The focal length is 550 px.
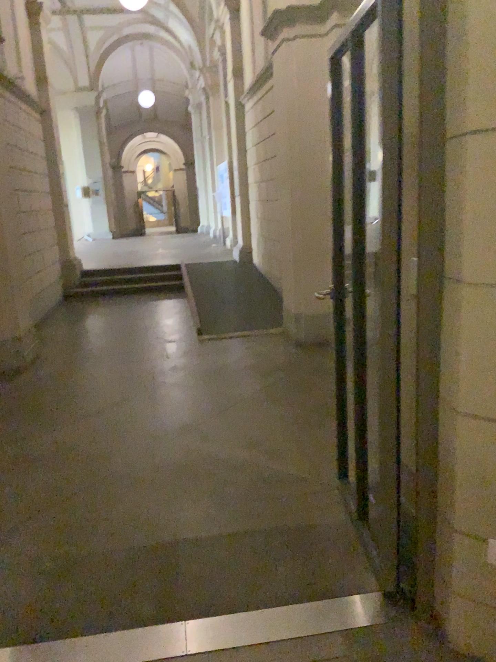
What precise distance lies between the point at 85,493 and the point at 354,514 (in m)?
1.39

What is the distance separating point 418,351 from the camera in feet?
7.31

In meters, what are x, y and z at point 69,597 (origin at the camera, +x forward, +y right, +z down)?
(2.13, -0.69, 1.06)

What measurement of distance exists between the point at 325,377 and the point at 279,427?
1.03 meters

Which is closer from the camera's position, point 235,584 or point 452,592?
point 452,592

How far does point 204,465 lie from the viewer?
3.15 metres

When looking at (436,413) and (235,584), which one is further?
(235,584)

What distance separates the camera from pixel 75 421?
387 cm

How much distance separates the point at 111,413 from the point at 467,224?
306 centimetres

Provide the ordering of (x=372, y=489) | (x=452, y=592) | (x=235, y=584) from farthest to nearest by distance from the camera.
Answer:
1. (x=372, y=489)
2. (x=235, y=584)
3. (x=452, y=592)

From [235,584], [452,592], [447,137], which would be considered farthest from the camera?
[235,584]

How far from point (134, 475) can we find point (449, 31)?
8.37ft

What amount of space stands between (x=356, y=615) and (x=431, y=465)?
1.98ft

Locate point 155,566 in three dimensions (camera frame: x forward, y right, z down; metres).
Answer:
(2.29, -0.38, 1.01)

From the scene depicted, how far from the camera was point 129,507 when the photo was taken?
2744mm

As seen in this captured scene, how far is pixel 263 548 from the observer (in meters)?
2.37

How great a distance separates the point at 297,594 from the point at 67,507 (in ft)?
4.25

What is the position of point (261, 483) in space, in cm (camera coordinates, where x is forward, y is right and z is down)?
(291, 7, 85)

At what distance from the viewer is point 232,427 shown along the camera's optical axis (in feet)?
12.1

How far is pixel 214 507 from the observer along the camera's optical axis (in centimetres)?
271

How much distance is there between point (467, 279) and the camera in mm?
1579

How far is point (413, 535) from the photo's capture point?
1.93m

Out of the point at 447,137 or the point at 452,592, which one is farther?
the point at 452,592
